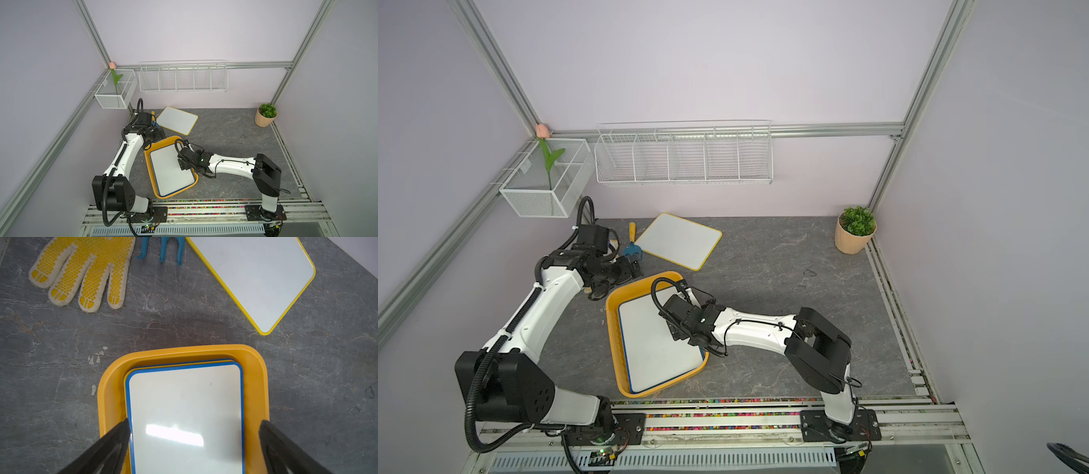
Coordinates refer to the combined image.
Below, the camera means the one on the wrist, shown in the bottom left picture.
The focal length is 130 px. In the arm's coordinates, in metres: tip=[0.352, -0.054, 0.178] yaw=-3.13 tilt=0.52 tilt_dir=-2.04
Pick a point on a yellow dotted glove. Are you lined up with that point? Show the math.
Yellow dotted glove: at (85, 267)
Going straight down, the gripper lands at: (169, 385)
Gap right in the image ≈ -0.130 m
Gap up in the image ≈ 0.177 m
Image right, in the arm's axes = (cos(yaw), sin(yaw)) = (cos(-3.13), sin(-3.13)) = (-1.000, -0.012)
Image up, in the arm's axes = (-sin(yaw), cos(yaw)) = (0.012, -1.000)
Move = gap right * image right + gap up * image up = -0.130 * (-1.000, -0.012) + 0.177 * (0.012, -1.000) = (0.132, -0.175) m
New position = tip + move = (0.352, -0.054) + (0.132, -0.175) = (0.484, -0.229) m
Distance to move = sqrt(0.132^2 + (-0.175)^2) = 0.219 m
Lined up (within 0.02 m)? 0.219 >= 0.02, so no
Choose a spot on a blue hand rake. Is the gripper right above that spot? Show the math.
Blue hand rake: at (161, 249)
Going straight down, the gripper lands at: (169, 385)
Gap right in the image ≈ -0.011 m
Gap up in the image ≈ 0.224 m
Image right, in the arm's axes = (cos(yaw), sin(yaw)) = (cos(-3.13), sin(-3.13)) = (-1.000, -0.012)
Image up, in the arm's axes = (-sin(yaw), cos(yaw)) = (0.012, -1.000)
Move = gap right * image right + gap up * image up = -0.011 * (-1.000, -0.012) + 0.224 * (0.012, -1.000) = (0.014, -0.224) m
New position = tip + move = (0.352, -0.054) + (0.014, -0.224) = (0.366, -0.278) m
Distance to move = sqrt(0.014^2 + (-0.224)^2) = 0.224 m
Lined up (within 0.02 m)? 0.224 >= 0.02, so no
